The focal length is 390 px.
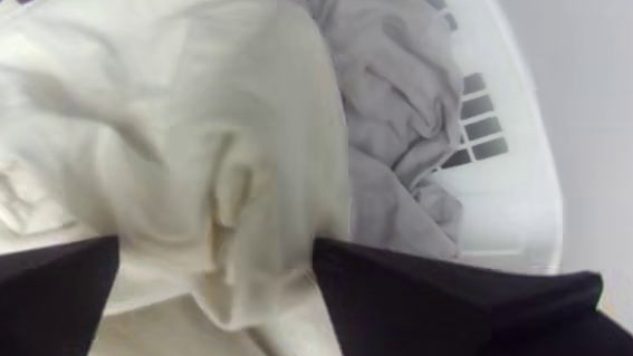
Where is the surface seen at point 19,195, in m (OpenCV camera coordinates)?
(-0.089, 0.007, 0.092)

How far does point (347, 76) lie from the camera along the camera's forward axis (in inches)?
10.75

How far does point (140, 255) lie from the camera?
10.5 centimetres

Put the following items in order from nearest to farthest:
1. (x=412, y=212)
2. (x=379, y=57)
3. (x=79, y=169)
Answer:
(x=79, y=169), (x=379, y=57), (x=412, y=212)

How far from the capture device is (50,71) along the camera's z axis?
0.105 meters

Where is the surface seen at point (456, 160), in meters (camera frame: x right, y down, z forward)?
(0.140, -0.015, 0.367)

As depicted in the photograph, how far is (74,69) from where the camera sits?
0.352ft

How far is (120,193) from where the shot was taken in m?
0.102

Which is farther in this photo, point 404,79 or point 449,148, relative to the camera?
point 449,148

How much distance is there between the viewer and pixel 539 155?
1.027ft

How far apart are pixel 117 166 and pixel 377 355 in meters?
0.088

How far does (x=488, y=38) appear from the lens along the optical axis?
294 millimetres

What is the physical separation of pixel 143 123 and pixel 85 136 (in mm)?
19

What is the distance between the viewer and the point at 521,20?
42.7 cm

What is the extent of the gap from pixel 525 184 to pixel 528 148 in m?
0.035

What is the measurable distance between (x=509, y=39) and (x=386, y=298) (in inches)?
11.79

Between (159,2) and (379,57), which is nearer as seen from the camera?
(159,2)

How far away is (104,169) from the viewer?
0.331 ft

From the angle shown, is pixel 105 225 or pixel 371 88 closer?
pixel 105 225

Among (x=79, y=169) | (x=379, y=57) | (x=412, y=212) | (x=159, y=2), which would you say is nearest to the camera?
(x=79, y=169)

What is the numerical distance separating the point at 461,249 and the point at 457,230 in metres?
0.026

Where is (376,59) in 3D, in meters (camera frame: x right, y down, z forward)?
(0.046, -0.083, 0.269)

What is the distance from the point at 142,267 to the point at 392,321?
0.244ft
